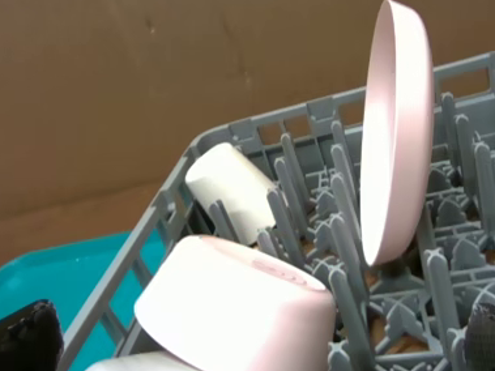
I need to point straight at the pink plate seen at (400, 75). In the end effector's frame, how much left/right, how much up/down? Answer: The alignment correction needed for the pink plate seen at (400, 75) in the end effector's frame is 2.8 inches to the right and 1.0 inches up.
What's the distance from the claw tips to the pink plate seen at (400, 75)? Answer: The fingertips are 6.5 inches from the pink plate seen at (400, 75).
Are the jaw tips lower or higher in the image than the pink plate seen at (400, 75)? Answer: In the image, the jaw tips appear lower than the pink plate seen at (400, 75).
